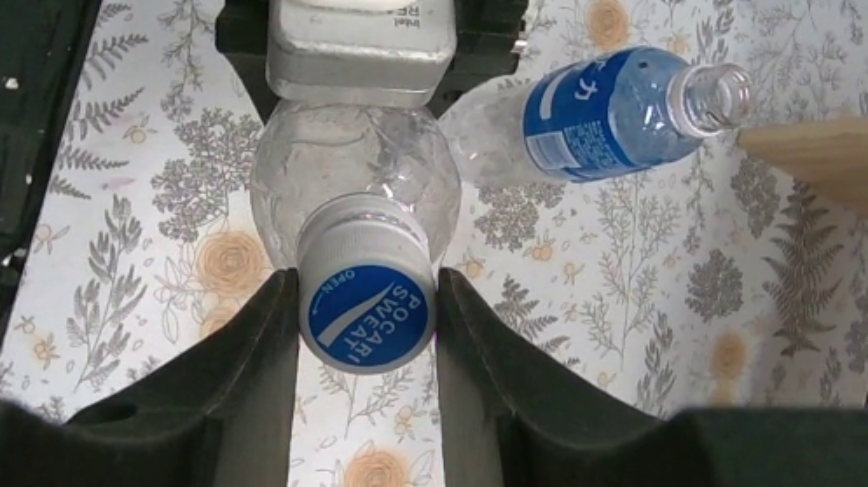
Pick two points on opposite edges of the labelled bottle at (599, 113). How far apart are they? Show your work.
Actual span ~ 5.7 cm
Edges: (585, 62), (616, 175)
Span in pixels = sqrt((616 - 585)**2 + (175 - 62)**2) = 117 px
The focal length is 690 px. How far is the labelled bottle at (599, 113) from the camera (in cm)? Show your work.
Depth = focal length * actual span / span in pixels = 690 * 5.7 / 117 = 33.6 cm
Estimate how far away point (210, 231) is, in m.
0.406
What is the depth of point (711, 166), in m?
0.551
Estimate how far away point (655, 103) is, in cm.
30.0
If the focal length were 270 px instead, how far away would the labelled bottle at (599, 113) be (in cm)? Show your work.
Depth = focal length * actual span / span in pixels = 270 * 5.7 / 117 = 13.2 cm
